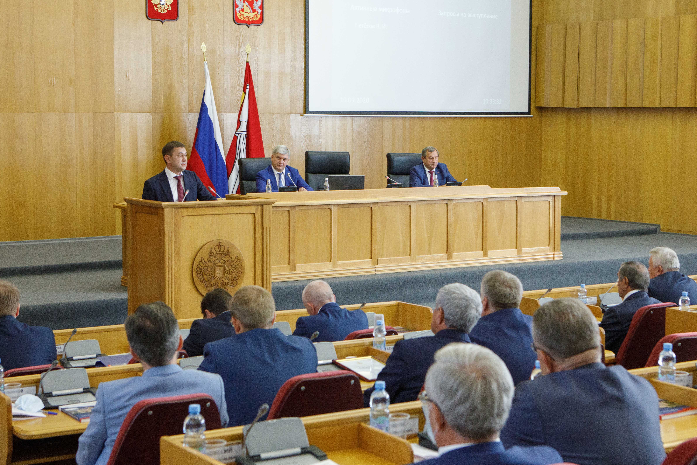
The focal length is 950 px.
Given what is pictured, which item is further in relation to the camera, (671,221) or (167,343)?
(671,221)

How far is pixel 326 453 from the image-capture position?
2.77 metres

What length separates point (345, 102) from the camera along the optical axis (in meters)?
10.9

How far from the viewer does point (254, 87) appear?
10.4 m

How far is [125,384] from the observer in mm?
3018

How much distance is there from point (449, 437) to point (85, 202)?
27.0ft

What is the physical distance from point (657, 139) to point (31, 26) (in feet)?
22.9

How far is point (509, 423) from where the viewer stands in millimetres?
2425

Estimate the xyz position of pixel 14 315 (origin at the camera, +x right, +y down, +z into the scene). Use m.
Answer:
(-1.41, 0.35, 4.13)

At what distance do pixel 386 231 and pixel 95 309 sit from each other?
2.52 metres

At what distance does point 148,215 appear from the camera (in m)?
6.23

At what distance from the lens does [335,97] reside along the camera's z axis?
10.8 metres

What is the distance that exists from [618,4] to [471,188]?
14.0 ft

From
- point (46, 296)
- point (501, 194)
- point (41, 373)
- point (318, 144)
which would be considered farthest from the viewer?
point (318, 144)

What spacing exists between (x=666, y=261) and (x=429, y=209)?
293 centimetres

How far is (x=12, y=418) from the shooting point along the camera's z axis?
337cm

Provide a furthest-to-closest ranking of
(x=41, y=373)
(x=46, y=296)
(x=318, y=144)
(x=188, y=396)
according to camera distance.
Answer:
(x=318, y=144), (x=46, y=296), (x=41, y=373), (x=188, y=396)

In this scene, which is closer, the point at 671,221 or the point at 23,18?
the point at 23,18

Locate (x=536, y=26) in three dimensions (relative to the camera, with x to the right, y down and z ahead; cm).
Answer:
(240, -264, 1205)

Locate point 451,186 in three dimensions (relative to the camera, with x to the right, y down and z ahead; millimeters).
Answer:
(975, -438, 8930)

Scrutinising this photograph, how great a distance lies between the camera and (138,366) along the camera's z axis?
387 cm

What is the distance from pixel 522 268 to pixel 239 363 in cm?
531
